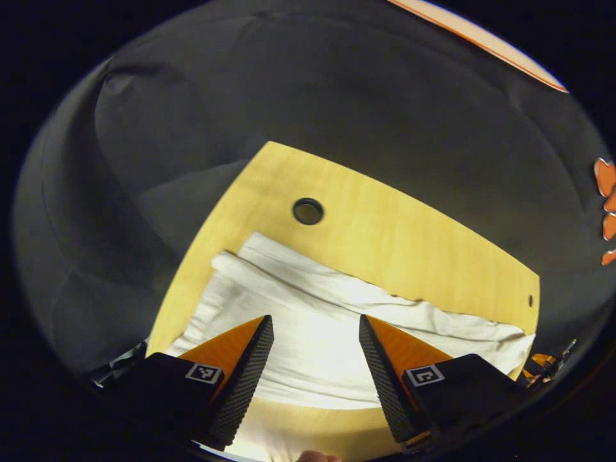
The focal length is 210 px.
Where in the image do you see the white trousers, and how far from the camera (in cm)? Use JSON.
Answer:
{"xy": [317, 320], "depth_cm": 26.2}

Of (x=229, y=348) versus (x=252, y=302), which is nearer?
(x=229, y=348)

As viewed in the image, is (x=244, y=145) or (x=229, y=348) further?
(x=244, y=145)

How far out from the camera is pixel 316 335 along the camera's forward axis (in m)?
0.251

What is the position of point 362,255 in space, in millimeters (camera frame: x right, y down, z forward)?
(90, 45, 327)

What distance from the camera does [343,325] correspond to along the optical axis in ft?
0.867

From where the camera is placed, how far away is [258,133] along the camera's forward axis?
36.4cm

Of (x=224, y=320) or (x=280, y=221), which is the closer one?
(x=224, y=320)

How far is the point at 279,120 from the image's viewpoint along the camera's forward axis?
325 millimetres

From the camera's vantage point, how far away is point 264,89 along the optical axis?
25.3cm

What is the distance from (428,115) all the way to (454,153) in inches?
3.51

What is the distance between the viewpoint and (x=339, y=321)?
0.870 ft

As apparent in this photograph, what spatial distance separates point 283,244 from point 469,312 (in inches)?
16.78

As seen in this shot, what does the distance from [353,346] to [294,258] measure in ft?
0.573

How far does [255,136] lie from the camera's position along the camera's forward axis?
1.214 ft

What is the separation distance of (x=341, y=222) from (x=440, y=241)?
23.5cm

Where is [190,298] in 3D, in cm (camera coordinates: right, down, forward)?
(-16.6, 10.6, 24.2)

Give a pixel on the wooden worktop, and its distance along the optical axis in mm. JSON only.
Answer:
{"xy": [394, 237], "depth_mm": 357}

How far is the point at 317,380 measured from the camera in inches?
8.56
